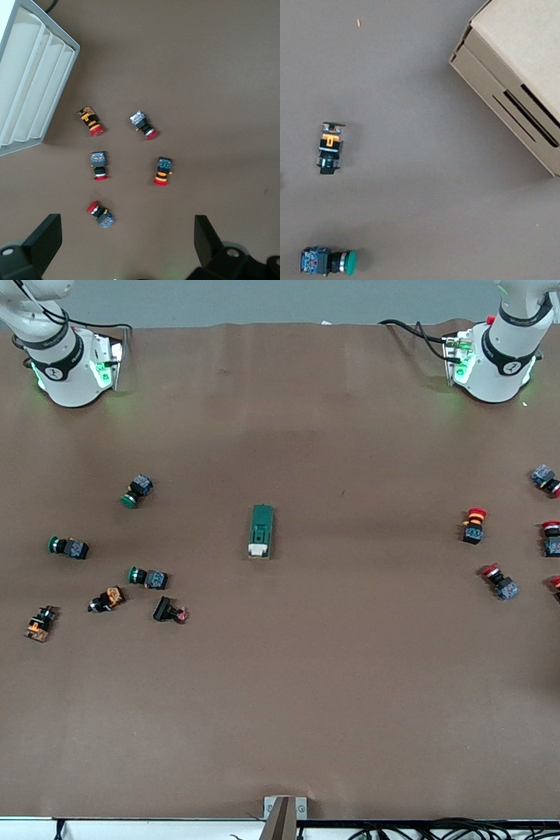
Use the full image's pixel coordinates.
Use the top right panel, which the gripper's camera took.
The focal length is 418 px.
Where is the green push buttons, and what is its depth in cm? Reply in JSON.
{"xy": [327, 262], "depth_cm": 62.3}
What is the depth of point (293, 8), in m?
0.617
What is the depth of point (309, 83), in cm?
62.7
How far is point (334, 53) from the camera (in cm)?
62.4
